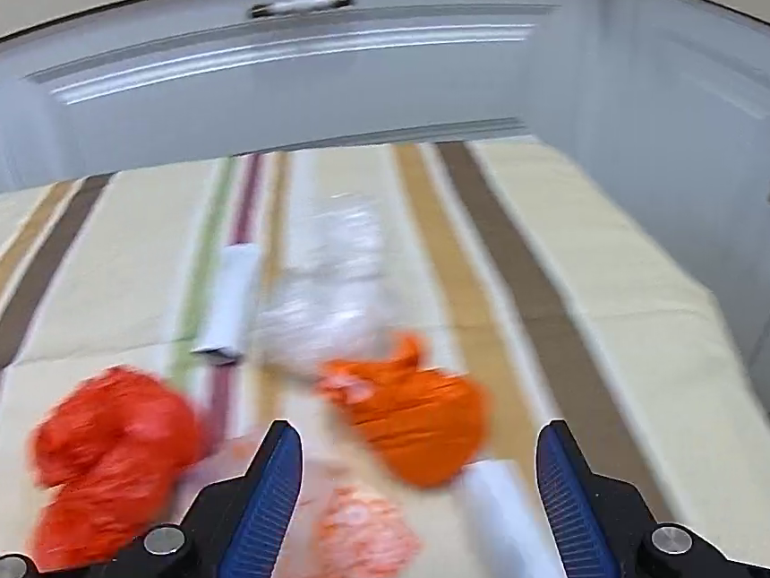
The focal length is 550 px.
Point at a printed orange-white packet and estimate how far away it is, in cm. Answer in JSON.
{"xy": [349, 563], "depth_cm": 15.6}
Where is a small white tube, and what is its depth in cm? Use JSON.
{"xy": [230, 299], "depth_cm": 25.6}
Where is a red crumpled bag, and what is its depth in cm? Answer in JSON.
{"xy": [110, 461], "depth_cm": 14.8}
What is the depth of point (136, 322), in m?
0.253
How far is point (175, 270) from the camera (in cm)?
28.8
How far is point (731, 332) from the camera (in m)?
0.592
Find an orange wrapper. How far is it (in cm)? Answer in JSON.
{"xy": [419, 415], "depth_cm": 17.4}
